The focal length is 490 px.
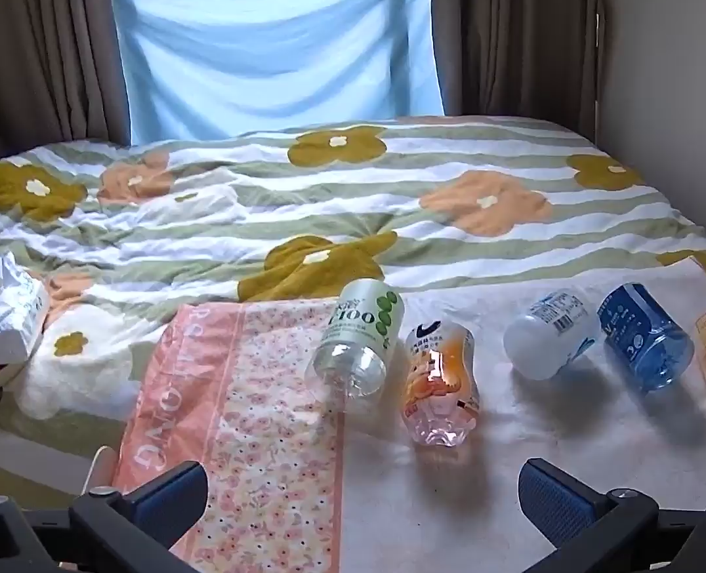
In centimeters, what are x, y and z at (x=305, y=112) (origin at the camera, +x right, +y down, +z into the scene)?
(-17.1, -63.4, 168.9)

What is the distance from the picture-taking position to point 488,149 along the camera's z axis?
4.054 ft

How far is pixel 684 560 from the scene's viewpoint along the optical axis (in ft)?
0.188

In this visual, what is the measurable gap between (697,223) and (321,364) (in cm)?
115.6

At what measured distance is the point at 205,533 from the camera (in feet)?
1.029

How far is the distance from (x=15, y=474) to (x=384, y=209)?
34.67 inches

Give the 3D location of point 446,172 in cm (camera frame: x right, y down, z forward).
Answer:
(22.3, -28.0, 114.8)

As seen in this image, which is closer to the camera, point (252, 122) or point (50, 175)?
point (50, 175)

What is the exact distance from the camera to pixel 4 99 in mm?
1315

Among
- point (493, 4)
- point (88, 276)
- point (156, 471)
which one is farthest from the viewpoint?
point (493, 4)

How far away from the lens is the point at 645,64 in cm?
113.8

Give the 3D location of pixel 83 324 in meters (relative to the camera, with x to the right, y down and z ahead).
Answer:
(-0.494, 0.055, 0.800)

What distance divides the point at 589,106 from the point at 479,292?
1.331 meters

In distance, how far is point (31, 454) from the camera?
644mm

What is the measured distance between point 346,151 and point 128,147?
2.589 ft

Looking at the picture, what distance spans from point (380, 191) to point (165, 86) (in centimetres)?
103.1

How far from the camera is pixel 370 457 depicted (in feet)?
1.176

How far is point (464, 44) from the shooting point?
1.485 metres

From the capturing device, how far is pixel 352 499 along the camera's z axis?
33.0cm

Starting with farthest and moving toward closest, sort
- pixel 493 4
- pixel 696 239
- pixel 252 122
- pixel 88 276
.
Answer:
pixel 252 122
pixel 493 4
pixel 88 276
pixel 696 239

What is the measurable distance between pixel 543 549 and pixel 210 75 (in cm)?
172.8

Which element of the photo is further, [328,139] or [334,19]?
[334,19]

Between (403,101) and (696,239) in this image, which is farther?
(403,101)
